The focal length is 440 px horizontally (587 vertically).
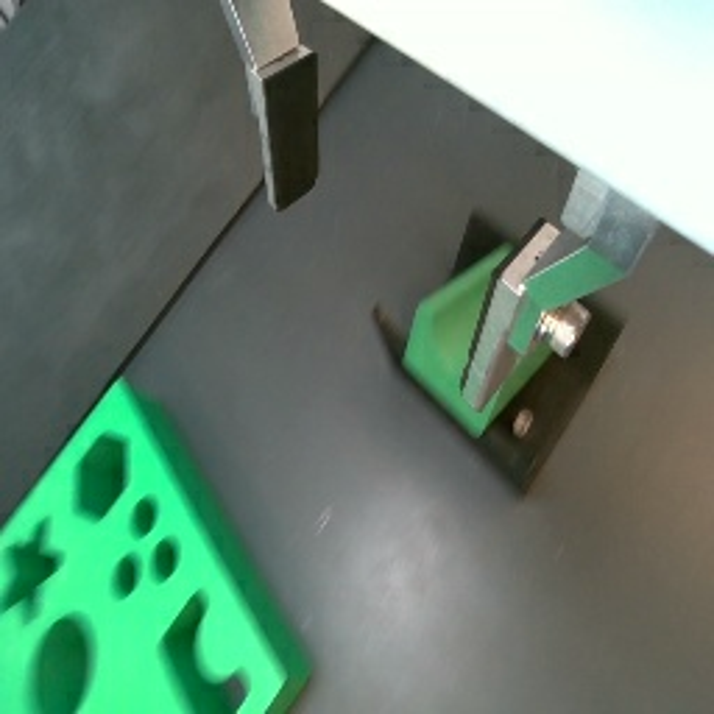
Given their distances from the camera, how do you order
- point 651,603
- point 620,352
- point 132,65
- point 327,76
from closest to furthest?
point 651,603 < point 620,352 < point 132,65 < point 327,76

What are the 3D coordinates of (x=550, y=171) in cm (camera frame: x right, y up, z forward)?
(16.9, 11.9, 36.3)

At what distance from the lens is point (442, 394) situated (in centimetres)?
26.3

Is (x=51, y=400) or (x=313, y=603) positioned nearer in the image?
(x=313, y=603)

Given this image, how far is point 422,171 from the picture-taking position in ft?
1.312

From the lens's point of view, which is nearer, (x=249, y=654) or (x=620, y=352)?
(x=249, y=654)

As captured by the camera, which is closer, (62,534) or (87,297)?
(62,534)

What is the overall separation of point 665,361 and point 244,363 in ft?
1.070

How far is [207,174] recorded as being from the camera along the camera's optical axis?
16.71 inches

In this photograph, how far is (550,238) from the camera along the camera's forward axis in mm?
103

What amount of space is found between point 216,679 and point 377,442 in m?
0.174

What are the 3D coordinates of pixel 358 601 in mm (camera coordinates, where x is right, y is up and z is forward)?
(7, -128, 308)

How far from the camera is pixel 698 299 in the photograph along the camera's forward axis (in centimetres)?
30.3

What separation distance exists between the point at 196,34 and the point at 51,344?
10.01 inches

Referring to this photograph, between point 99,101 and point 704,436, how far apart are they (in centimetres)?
50.9

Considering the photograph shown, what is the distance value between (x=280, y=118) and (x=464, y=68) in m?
0.089

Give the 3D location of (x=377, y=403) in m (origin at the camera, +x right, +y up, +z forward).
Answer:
(0.023, -0.025, 0.347)

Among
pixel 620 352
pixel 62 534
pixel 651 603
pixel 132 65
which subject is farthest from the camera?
pixel 132 65

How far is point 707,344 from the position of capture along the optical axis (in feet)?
0.963

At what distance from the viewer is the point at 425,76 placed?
43.2cm

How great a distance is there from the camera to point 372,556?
12.37 inches

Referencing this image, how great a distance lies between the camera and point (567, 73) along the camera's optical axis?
0.066 metres

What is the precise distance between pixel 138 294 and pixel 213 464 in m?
0.152
